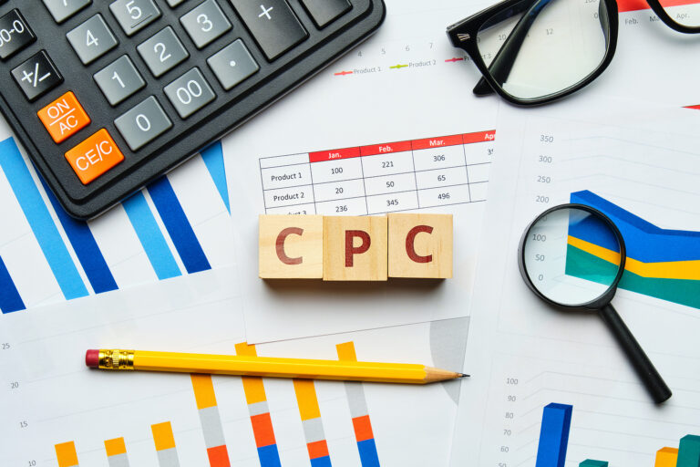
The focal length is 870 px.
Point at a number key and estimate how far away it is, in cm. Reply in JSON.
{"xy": [119, 80], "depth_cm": 35.3}
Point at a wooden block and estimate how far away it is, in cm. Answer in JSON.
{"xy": [355, 248], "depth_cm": 35.9}
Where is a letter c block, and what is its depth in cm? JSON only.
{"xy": [291, 247], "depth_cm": 35.9}
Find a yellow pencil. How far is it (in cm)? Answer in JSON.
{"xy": [265, 368], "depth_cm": 36.3}
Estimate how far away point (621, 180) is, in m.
0.38
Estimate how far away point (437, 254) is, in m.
0.36
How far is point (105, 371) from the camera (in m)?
0.37
